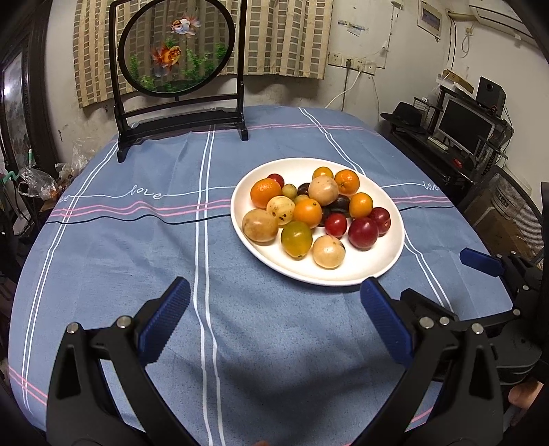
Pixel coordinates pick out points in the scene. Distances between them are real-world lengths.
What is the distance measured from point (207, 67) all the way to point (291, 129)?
0.284 meters

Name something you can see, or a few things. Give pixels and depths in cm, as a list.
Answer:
- white plate (381, 261): 24.4 cm
- blue striped cloth (137, 257): 23.5 cm
- framed goldfish screen (177, 48): 34.6 cm
- green-yellow fruit (296, 238): 24.1 cm

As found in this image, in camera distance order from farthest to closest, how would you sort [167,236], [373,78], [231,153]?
[373,78] → [231,153] → [167,236]

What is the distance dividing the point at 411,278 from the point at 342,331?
0.436 feet

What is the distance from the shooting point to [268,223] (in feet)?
0.825

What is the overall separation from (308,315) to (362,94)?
137.7 centimetres

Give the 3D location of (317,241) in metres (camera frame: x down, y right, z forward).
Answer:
(0.028, 0.051, 0.247)

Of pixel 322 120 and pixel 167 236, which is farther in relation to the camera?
pixel 322 120

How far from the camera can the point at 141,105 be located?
910mm

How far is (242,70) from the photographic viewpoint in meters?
0.440

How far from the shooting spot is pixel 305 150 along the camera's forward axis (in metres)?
0.469

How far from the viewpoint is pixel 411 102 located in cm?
114.1

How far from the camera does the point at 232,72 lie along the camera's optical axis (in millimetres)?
906

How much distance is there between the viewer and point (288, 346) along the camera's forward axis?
18.2cm

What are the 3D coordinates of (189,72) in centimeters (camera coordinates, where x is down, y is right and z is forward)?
(-36.6, -21.2, 40.5)

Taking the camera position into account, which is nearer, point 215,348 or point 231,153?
point 215,348

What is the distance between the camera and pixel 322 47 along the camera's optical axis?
0.786 meters

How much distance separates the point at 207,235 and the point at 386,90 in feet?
4.815
